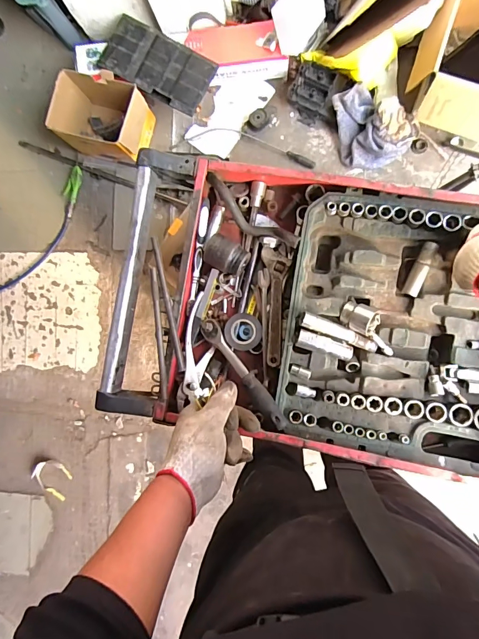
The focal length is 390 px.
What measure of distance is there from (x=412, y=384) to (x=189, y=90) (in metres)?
1.11

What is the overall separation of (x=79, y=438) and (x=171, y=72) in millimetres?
1273

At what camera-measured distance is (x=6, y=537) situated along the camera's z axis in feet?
4.57

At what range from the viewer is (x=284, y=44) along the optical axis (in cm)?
118.3

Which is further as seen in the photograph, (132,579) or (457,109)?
(457,109)

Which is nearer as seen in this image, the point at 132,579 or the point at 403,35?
the point at 132,579

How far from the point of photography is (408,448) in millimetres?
526

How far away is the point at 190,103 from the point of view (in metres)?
1.20

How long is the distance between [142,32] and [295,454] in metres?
1.32

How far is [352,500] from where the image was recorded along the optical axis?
1.104 feet

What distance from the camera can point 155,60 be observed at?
1.21 meters

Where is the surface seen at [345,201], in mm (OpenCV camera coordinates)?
(151, -166, 546)

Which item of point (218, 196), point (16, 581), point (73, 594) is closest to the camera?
point (73, 594)

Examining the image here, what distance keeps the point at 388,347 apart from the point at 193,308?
292 mm

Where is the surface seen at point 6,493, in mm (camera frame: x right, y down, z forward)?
(-852, 637, 1411)

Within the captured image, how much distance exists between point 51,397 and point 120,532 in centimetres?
116.1

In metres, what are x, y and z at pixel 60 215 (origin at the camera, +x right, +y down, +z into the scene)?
(-0.651, -0.380, 1.406)

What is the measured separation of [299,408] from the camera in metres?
0.56

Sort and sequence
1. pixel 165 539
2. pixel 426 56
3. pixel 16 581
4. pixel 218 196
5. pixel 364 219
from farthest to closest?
pixel 16 581
pixel 426 56
pixel 218 196
pixel 364 219
pixel 165 539

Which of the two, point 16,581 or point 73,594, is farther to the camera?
point 16,581

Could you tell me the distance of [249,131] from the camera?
1.31 m

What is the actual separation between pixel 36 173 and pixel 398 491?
1.49 meters

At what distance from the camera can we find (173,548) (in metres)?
0.41
